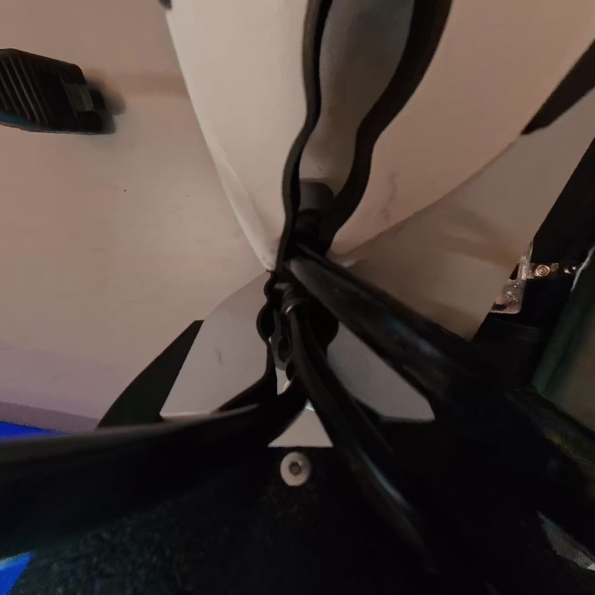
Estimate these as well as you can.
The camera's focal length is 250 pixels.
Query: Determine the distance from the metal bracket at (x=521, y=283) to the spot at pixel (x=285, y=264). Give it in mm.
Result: Straight line: 225 mm.
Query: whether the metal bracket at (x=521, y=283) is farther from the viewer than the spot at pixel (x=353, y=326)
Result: yes
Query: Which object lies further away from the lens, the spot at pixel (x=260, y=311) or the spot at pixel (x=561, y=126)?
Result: The spot at pixel (x=561, y=126) is farther.
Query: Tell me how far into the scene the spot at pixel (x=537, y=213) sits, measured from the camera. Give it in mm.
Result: Its depth is about 154 mm.
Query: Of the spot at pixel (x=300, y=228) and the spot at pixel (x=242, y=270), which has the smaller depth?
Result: The spot at pixel (x=300, y=228).
